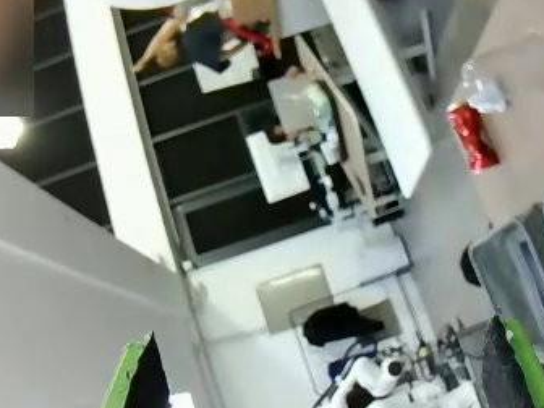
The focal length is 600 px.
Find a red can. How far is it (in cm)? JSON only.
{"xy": [478, 159], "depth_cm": 98.9}
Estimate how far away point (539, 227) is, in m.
0.763
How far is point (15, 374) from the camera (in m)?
2.356
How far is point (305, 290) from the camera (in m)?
5.558
